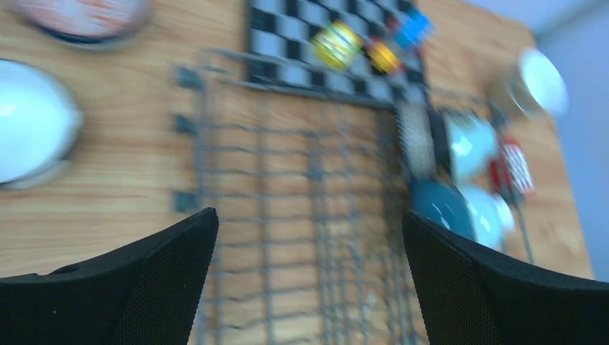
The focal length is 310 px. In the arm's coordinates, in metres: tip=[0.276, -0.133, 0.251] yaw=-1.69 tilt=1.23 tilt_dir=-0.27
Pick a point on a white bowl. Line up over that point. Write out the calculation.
White bowl: at (29, 133)
Spot straight below the gripper: (226, 250)
Error right in the picture ≈ -0.184 m
Error up in the picture ≈ 0.082 m
Picture right, in the arm's axes = (cos(yaw), sin(yaw)) = (cos(-1.69), sin(-1.69)) = (-0.119, -0.993)
Picture up, in the arm's axes = (-sin(yaw), cos(yaw)) = (0.993, -0.119)
Move = error right · picture right + error up · picture up = -0.184 · (-0.119, -0.993) + 0.082 · (0.993, -0.119) = (0.103, 0.173) m
New position = tip + move = (0.276, -0.133) + (0.103, 0.173) = (0.379, 0.040) m
Length of the move = √(0.103² + 0.173²) = 0.201 m
Lined up before the move (within 0.02 m)? 0.201 ≥ 0.02, so no
